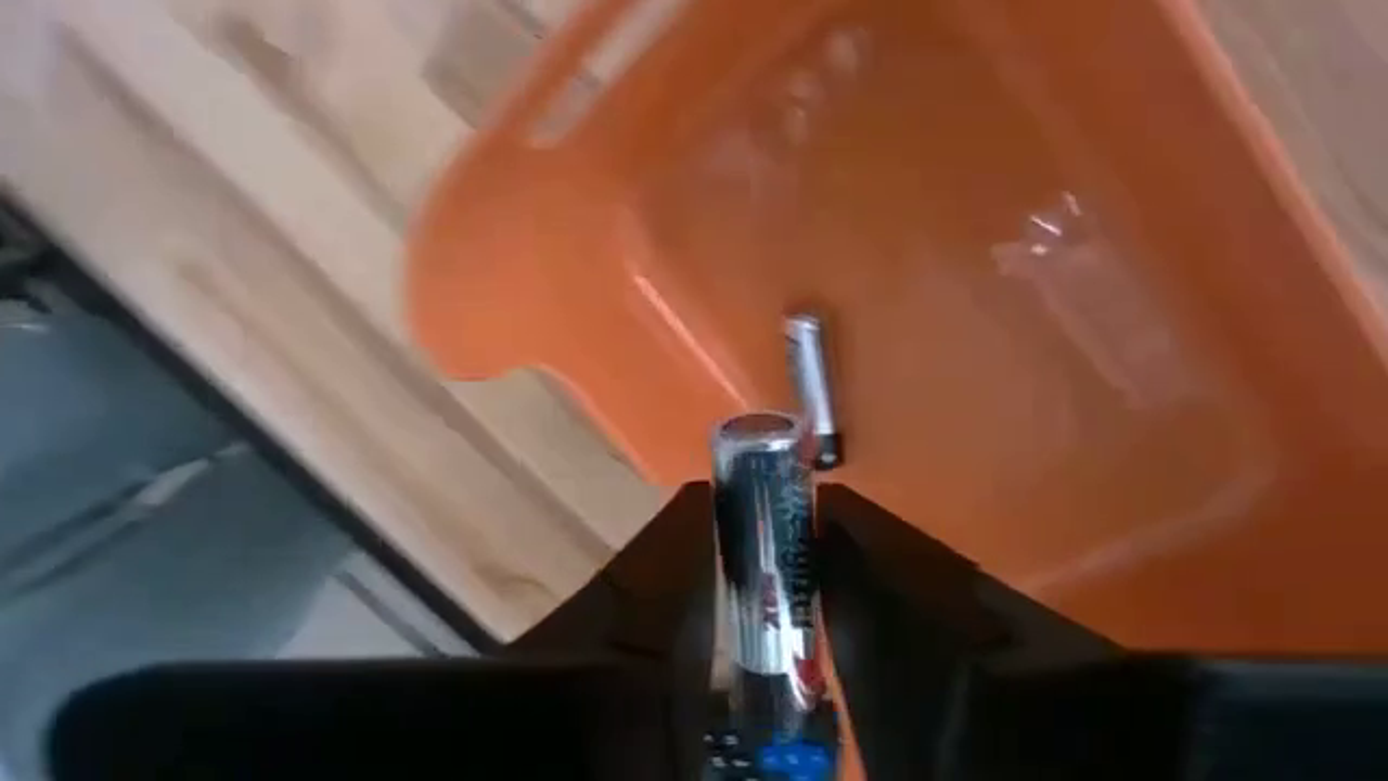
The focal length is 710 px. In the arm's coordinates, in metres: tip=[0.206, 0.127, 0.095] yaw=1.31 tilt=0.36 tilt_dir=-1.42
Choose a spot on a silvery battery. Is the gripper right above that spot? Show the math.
Silvery battery: pixel (764, 532)
Where the gripper would land: (775, 512)
Offset right in the picture ≈ 0.001 m
Offset up in the picture ≈ 0.007 m (measured in the arm's xy plane; from this camera angle, the point appears below the landing spot)
Picture right, in the arm's axes = (cos(yaw), sin(yaw)) = (cos(1.31), sin(1.31)) = (0.258, 0.966)
Picture up, in the arm's axes = (-sin(yaw), cos(yaw)) = (-0.966, 0.258)
Move = offset right × picture right + offset up × picture up = 0.001 × (0.258, 0.966) + 0.007 × (-0.966, 0.258) = (-0.007, 0.003) m
Target = tip + move = (0.206, 0.127) + (-0.007, 0.003) = (0.199, 0.130) m
Distance to move = √((-0.007)² + 0.003²) = 0.008 m
Lined up (within 0.02 m)? 0.008 < 0.02, so yes
